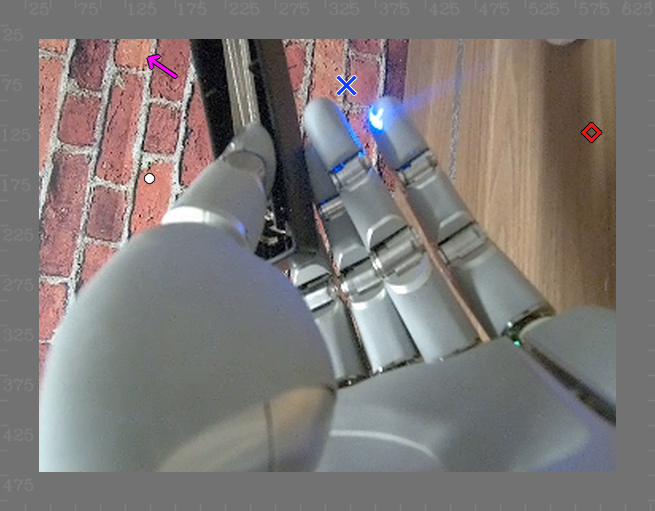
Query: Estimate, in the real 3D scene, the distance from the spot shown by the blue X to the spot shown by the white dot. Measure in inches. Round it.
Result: Roughly 15 inches.
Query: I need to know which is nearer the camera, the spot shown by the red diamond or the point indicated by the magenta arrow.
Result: The spot shown by the red diamond.
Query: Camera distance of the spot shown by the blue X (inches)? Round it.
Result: Roughly 26 inches.
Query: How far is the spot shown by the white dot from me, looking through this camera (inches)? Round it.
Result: Roughly 24 inches.
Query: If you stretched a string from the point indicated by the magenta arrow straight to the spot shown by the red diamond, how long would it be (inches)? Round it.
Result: Roughly 27 inches.
